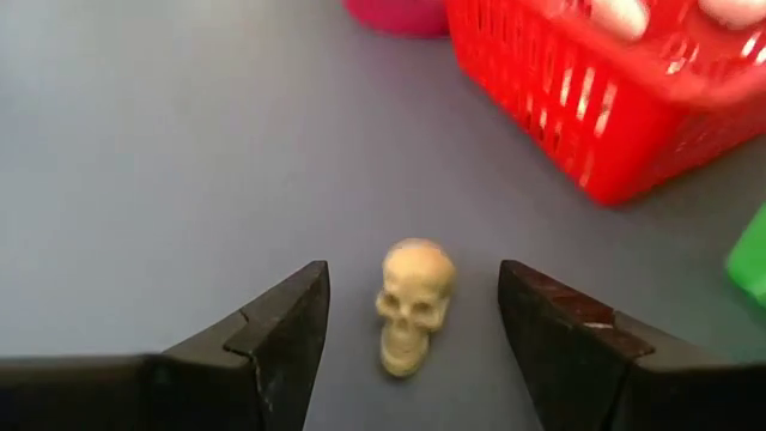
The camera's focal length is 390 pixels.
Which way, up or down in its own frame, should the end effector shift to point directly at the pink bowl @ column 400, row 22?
Up.
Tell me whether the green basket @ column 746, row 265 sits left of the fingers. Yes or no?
No.
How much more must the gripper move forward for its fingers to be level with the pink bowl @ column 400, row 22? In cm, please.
10.3 centimeters.
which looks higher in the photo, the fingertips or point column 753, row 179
Point column 753, row 179.
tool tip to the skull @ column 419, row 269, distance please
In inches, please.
0.4 inches.
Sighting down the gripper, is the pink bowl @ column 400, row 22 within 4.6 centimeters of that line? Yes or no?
No.
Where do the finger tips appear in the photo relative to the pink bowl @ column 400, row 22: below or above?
Below.
